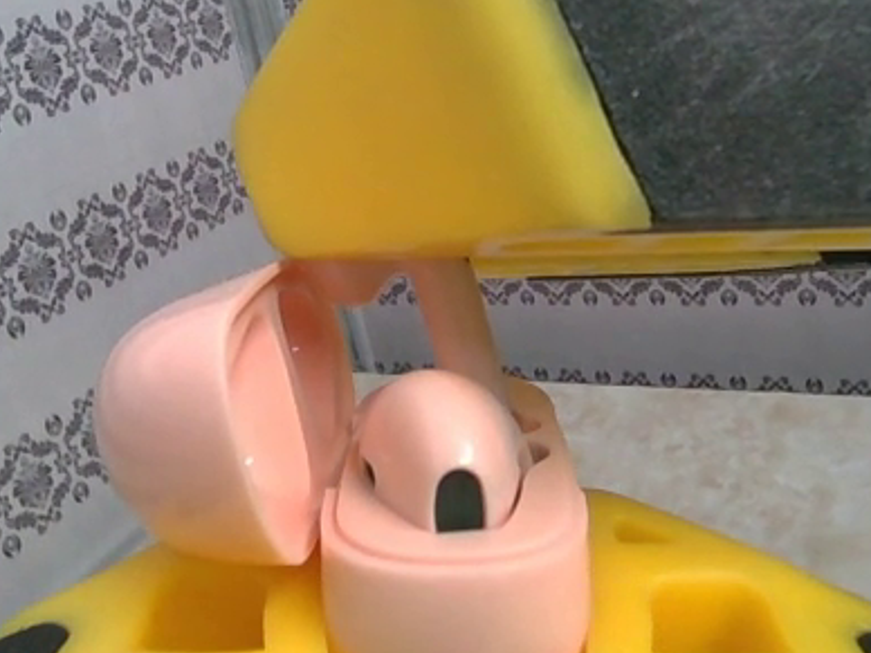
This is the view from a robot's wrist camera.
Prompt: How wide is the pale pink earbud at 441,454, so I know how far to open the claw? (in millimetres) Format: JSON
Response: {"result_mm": 13}

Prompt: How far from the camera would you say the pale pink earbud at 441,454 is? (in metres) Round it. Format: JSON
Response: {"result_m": 0.06}

